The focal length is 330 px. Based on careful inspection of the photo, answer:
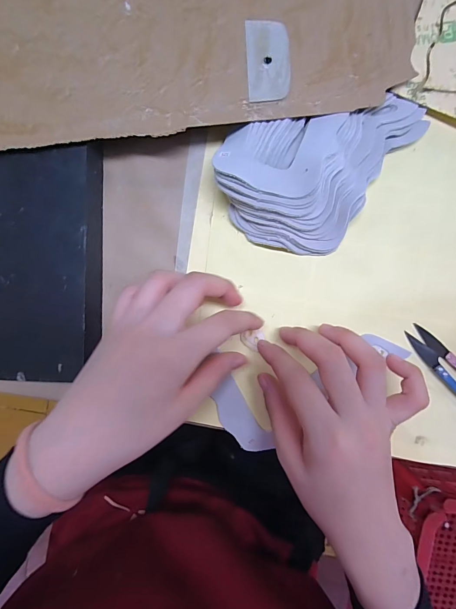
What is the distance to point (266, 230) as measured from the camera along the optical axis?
242 millimetres

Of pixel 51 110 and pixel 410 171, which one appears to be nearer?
pixel 51 110

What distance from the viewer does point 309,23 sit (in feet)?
0.73

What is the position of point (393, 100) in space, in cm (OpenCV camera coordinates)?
(11.9, -14.6, 23.7)

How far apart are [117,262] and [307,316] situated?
15.3 cm

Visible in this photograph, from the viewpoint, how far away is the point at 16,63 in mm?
218

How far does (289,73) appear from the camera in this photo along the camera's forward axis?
22.4cm

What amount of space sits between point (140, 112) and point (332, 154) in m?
0.13

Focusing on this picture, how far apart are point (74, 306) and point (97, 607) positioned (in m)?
0.19

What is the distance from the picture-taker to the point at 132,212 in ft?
0.83

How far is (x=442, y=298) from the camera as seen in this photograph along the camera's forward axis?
0.25 metres

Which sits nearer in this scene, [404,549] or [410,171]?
[404,549]

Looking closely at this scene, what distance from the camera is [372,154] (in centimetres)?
23.6

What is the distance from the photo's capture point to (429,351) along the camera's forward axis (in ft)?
0.84

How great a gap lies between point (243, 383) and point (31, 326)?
0.16m

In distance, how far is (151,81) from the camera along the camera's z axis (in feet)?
0.73

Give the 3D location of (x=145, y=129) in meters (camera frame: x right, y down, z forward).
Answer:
(-0.056, -0.118, 0.224)

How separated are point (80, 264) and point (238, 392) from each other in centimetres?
15.1

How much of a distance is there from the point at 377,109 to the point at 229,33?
0.378 feet

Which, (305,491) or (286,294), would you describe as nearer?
(305,491)

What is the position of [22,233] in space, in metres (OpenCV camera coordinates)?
(-0.144, -0.050, 0.233)
